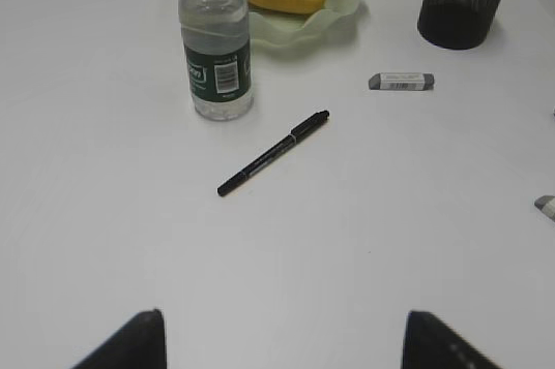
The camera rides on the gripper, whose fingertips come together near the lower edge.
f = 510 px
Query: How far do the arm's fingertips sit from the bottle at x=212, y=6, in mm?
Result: approximately 361 mm
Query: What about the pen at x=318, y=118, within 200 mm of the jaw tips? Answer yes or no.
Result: no
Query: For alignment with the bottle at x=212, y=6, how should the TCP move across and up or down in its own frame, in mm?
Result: 53 mm left and 82 mm up
